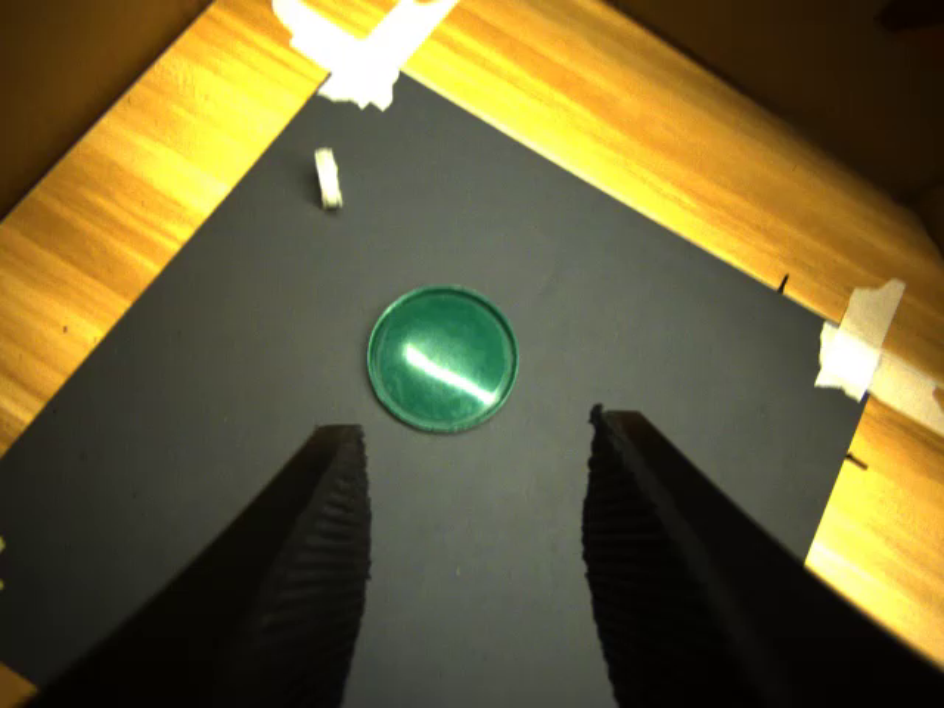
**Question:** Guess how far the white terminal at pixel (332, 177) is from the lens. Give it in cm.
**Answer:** ~39.3 cm

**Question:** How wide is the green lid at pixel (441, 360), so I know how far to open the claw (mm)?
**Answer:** ~67 mm

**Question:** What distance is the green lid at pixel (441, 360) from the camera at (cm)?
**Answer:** ~39.6 cm

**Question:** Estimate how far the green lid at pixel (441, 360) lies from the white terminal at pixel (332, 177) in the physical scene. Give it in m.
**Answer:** ~0.093 m

